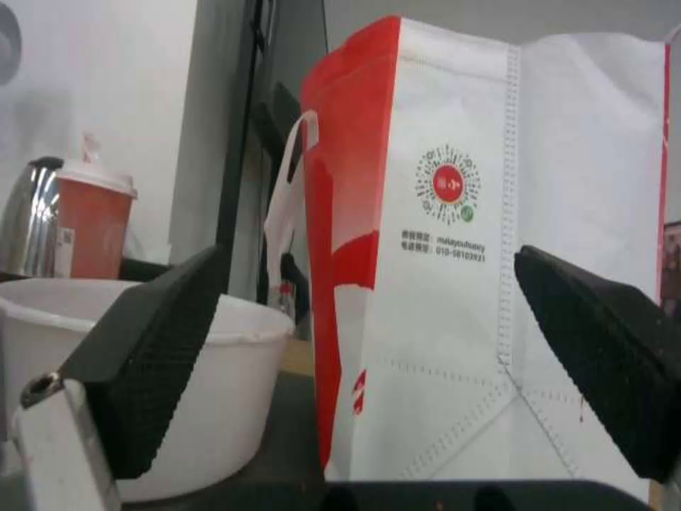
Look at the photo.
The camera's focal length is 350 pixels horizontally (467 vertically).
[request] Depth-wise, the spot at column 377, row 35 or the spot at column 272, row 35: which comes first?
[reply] That would be the spot at column 377, row 35.
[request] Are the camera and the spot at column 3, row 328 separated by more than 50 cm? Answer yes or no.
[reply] no
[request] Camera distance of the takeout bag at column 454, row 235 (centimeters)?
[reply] Roughly 27.8 cm from the viewpoint.
